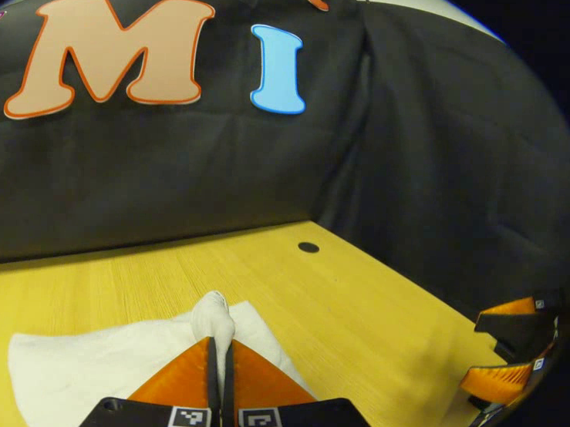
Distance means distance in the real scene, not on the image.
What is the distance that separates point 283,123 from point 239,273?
399mm

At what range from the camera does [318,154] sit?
0.69 meters

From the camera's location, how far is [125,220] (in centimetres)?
40.8

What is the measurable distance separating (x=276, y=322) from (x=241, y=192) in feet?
1.12

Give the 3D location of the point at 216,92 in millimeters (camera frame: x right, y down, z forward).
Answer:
(-116, -269, 413)

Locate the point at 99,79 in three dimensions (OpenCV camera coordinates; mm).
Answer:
(-267, -258, 251)

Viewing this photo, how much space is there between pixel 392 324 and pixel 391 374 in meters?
0.12

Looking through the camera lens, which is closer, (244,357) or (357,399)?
(244,357)

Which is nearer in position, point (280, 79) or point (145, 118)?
point (145, 118)

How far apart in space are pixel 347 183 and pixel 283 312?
1.915ft

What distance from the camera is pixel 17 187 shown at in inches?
8.82

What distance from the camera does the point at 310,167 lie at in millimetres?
686

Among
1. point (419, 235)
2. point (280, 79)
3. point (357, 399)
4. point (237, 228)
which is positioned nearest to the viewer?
point (357, 399)

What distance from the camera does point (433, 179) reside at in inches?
28.46

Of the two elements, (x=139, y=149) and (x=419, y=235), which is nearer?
(x=139, y=149)

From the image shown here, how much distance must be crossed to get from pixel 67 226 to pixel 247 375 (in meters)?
0.46

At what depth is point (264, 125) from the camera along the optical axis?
0.52 metres

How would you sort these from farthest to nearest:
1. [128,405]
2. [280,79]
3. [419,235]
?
[419,235] > [280,79] > [128,405]

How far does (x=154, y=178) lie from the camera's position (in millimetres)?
412

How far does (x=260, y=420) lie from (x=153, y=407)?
0.123ft

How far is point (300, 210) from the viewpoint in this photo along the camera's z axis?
0.74m

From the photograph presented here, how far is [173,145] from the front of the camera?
40.7 cm

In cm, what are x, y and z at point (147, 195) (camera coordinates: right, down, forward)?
(-25.9, -4.5, 41.8)
